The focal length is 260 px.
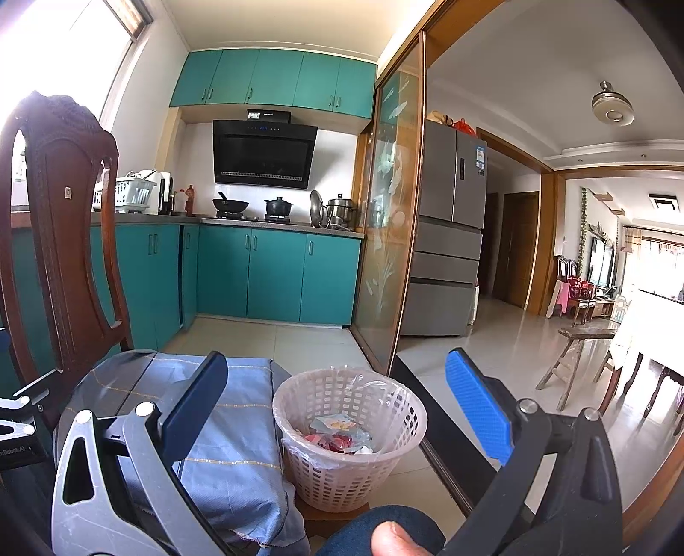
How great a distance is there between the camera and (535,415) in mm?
63

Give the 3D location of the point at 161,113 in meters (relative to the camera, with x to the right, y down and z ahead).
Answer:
(-1.476, -1.372, 1.494)

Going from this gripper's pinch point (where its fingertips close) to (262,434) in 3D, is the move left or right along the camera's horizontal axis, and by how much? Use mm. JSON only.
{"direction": "left", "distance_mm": 129}

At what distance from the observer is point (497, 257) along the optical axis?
4293 millimetres

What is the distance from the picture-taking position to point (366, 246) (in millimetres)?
2015

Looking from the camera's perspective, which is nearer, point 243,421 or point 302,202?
point 243,421

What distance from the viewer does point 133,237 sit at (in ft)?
2.870

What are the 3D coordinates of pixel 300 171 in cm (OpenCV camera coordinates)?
(-34.4, -95.1, 220.3)

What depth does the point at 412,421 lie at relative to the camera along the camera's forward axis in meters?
0.442

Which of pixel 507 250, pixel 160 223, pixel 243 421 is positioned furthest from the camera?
pixel 507 250

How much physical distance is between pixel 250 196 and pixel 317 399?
2.119 metres

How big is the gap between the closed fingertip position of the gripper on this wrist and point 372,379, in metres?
0.468

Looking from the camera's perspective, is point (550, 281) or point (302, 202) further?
point (550, 281)

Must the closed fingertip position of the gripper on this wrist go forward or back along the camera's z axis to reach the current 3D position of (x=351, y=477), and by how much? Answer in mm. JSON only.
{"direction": "forward", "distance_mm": 196}

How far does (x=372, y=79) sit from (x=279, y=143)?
1032 millimetres

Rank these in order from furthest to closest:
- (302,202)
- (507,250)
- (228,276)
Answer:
(507,250), (302,202), (228,276)

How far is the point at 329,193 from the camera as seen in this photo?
7.916ft

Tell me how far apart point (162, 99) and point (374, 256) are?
7.153ft

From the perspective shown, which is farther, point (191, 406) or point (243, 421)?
point (243, 421)

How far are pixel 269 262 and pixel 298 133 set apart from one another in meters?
1.077

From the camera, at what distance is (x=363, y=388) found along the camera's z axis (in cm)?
55.2

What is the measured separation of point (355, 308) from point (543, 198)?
3695mm

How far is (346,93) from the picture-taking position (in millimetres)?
1845

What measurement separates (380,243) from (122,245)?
57.29 inches

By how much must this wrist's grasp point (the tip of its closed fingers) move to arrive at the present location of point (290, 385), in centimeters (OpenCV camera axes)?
(-9.4, 17.0, 34.0)

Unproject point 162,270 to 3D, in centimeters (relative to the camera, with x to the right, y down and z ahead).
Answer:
(-96.7, -3.9, 120.8)

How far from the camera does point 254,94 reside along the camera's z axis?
5.608 ft
